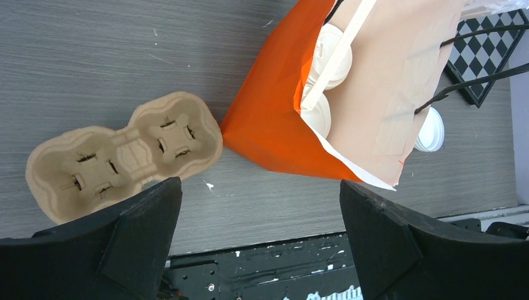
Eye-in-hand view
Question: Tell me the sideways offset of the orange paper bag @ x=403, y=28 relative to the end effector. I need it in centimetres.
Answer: right 16cm

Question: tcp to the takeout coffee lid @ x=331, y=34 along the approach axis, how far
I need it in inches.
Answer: 10in

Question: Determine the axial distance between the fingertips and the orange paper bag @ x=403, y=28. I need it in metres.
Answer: 0.22m

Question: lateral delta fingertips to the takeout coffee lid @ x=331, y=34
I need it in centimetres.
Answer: right 9cm

